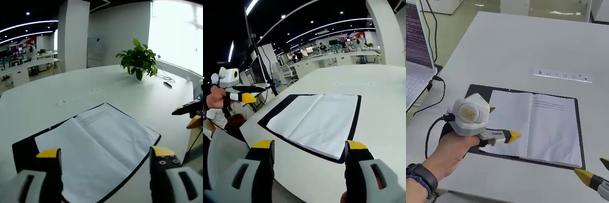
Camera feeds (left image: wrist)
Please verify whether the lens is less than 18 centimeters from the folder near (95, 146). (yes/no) no
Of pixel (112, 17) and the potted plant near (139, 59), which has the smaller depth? the potted plant near (139, 59)
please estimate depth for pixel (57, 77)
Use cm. around 87.8 centimeters
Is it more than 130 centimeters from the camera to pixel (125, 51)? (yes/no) no
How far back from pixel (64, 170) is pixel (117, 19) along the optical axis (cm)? around 206.5 centimeters
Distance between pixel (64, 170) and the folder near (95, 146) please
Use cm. around 12.1 centimeters
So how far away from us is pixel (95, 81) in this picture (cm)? around 80.7 centimeters
